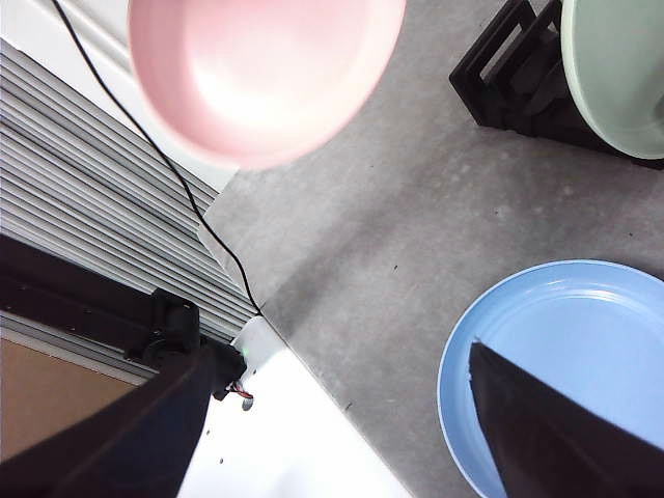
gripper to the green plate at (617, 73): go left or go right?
Easy: right.

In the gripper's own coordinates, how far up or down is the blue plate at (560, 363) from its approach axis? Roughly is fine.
For the arm to point straight at the blue plate at (560, 363), its up/down shift in the gripper's frame is 14 centimetres down.

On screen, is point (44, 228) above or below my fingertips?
Point (44, 228) appears above the fingertips in the picture.

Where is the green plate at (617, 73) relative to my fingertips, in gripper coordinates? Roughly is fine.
Go 20 centimetres to the right, 7 centimetres up and 26 centimetres forward.

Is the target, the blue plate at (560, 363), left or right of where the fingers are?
right

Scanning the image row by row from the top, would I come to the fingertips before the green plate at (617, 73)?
No.

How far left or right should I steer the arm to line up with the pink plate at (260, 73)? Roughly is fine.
From here, 5 centimetres to the left.

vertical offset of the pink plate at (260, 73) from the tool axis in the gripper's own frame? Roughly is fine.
In the gripper's own frame, the vertical correction needed to align with the pink plate at (260, 73) is 7 centimetres up.

